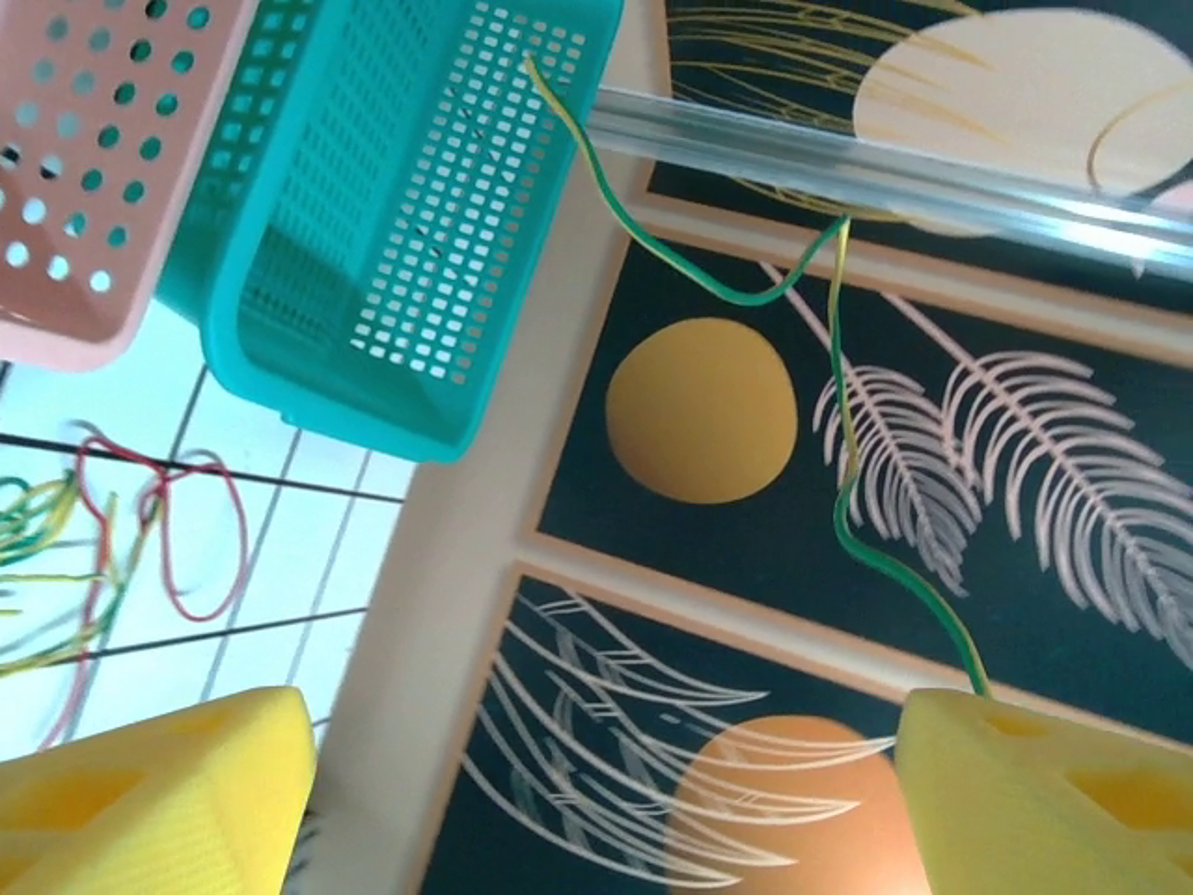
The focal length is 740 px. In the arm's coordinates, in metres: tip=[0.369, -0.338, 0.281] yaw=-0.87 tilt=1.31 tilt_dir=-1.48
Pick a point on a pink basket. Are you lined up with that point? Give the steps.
Pink basket: pixel (114, 84)
Going straight down, the gripper lands: left of the image
Offset right in the image ≈ 0.142 m
Offset up in the image ≈ -0.045 m
Image right, in the arm's axes = (cos(yaw), sin(yaw)) = (cos(-0.87), sin(-0.87)) = (0.645, -0.764)
Image up, in the arm's axes = (-sin(yaw), cos(yaw)) = (0.764, 0.645)
Move = offset right × image right + offset up × image up = 0.142 × (0.645, -0.764) + (-0.045) × (0.764, 0.645) = (0.057, -0.138) m
Goal = tip + move = (0.369, -0.338) + (0.057, -0.138) = (0.426, -0.476) m
Distance to move = √(0.057² + (-0.138)²) = 0.149 m
Lined up (within 0.02 m)? 0.149 ≥ 0.02, so no
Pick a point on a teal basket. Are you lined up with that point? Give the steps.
Teal basket: pixel (362, 234)
Going straight down, the gripper lands: left of the image
Offset right in the image ≈ 0.271 m
Offset up in the image ≈ -0.237 m
Image right, in the arm's axes = (cos(yaw), sin(yaw)) = (cos(-0.87), sin(-0.87)) = (0.645, -0.764)
Image up, in the arm's axes = (-sin(yaw), cos(yaw)) = (0.764, 0.645)
Move = offset right × image right + offset up × image up = 0.271 × (0.645, -0.764) + (-0.237) × (0.764, 0.645) = (-0.006, -0.360) m
Goal = tip + move = (0.369, -0.338) + (-0.006, -0.360) = (0.363, -0.698) m
Distance to move = √((-0.006)² + (-0.360)²) = 0.360 m
Lined up (within 0.02 m)? 0.360 ≥ 0.02, so no
